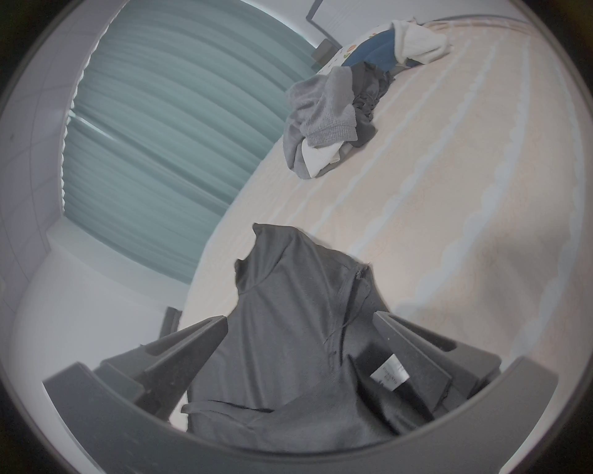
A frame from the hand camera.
From where the camera sits, does the spot at pixel [271, 233] lie nearer than the spot at pixel [392, 191]? Reply YES or NO.
NO

Find the distance between the spot at pixel [161, 294] and the camera.
Relative to the camera, the spot at pixel [161, 294] sits at a depth of 183.5 cm.

Verify: the spot at pixel [191, 234] has smaller depth from the camera than the spot at pixel [325, 342]. Reply YES or NO.
NO

Not the pixel distance, the real one: how far is the spot at pixel [344, 330] from the spot at pixel [392, 191]?
The Euclidean distance from the spot at pixel [344, 330] to the spot at pixel [392, 191] measures 14.6 cm.

How far back from the lens is the spot at pixel [344, 330]?
The estimated depth of the spot at pixel [344, 330] from the camera is 12.3 cm.

